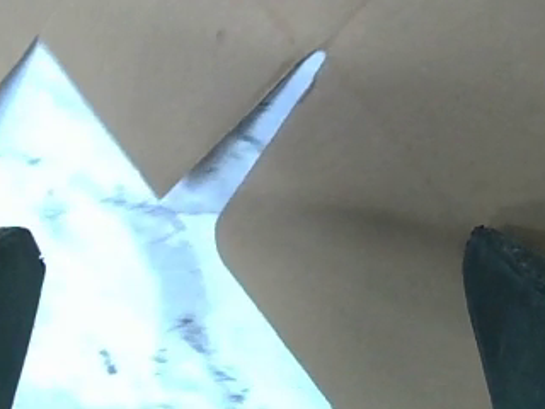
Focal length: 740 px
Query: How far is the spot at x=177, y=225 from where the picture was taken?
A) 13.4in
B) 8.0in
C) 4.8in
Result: B) 8.0in
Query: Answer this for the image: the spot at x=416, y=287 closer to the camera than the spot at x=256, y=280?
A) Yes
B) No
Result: A) Yes
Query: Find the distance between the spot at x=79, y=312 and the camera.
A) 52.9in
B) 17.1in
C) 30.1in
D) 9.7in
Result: D) 9.7in
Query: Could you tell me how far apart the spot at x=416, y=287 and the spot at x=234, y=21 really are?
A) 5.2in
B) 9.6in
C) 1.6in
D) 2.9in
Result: D) 2.9in
